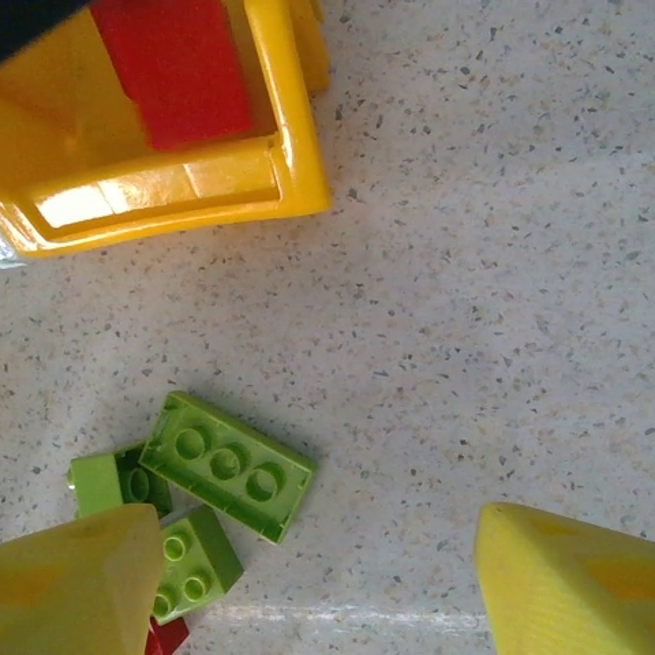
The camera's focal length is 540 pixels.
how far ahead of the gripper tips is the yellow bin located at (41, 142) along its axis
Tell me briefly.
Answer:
About 14.5 cm along the axis.
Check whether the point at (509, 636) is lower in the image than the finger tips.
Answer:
Yes.
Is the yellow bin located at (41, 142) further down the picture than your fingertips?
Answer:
No.
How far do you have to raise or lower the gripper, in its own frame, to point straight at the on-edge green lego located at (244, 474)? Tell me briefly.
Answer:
Shift 6.5 cm down.
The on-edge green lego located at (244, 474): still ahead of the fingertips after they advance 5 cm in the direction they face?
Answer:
Yes.
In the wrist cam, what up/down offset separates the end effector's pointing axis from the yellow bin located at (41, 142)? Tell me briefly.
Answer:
It's 4.8 cm up.
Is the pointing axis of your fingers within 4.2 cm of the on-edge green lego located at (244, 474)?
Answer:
No.
